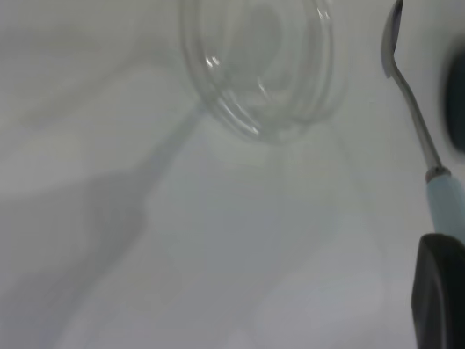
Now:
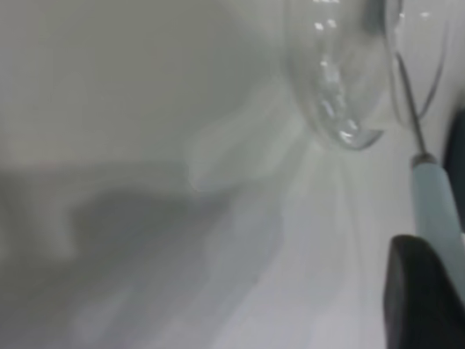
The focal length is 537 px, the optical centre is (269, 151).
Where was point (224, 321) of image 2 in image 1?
[213, 245]
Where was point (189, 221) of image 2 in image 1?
[170, 187]
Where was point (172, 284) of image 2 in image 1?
[166, 224]
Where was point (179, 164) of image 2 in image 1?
[155, 155]
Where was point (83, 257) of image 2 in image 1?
[102, 212]
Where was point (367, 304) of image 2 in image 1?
[364, 232]
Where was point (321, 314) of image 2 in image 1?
[308, 239]
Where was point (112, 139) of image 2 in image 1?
[106, 149]
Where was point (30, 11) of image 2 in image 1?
[46, 97]
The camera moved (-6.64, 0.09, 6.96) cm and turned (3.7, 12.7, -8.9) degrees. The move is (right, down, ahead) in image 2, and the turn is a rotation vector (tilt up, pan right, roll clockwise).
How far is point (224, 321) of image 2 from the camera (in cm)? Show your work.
Match in image 1: (213, 245)
Lens distortion: small
Without the rotation = (213, 245) rotated by (-3.7, -12.7, 8.9) degrees = (68, 267)
Parallax in x = 68 − 224 = -156 px
Pixels from centre = 68 − 269 = -201 px
Depth = (focal length × move right − pixels from centre × move ahead) / parallax = (537 × (-6.64) − (-201) × 6.96) / (-156) = (-3565.68 − (-1398.96)) / (-156) = -2166.72 / (-156) = 13.9 cm
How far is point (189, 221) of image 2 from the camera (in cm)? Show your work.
Match in image 1: (170, 187)
Lens distortion: small
Without the rotation = (170, 187) rotated by (-3.7, -12.7, 8.9) degrees = (31, 199)
Parallax in x = 31 − 189 = -158 px
Pixels from centre = 31 − 269 = -238 px
Depth = (focal length × move right − pixels from centre × move ahead) / parallax = (537 × (-6.64) − (-238) × 6.96) / (-158) = (-3565.68 − (-1656.48)) / (-158) = -1909.2 / (-158) = 12.1 cm
